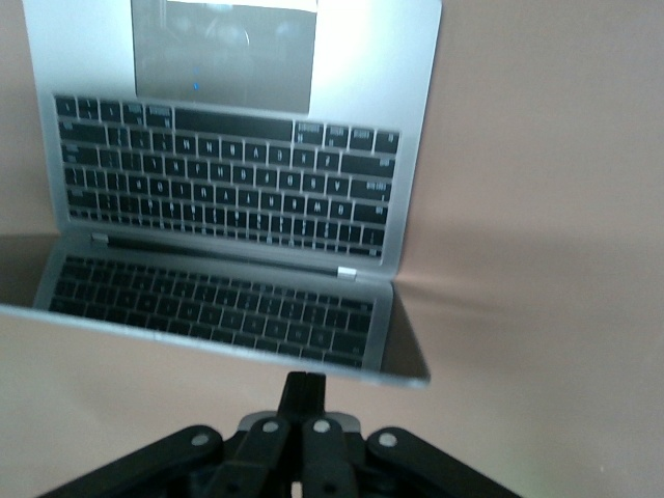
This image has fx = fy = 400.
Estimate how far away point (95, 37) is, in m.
0.300
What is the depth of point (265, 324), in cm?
30.8
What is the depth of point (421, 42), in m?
0.277
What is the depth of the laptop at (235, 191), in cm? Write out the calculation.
Real size ≈ 30.4 cm
Opposite edges: (51, 191), (410, 191)
Size in the image = 410 − 51 = 359 px
Depth = focal length × real size ÷ size in the image = 400 × 30.4 ÷ 359 = 33.9 cm
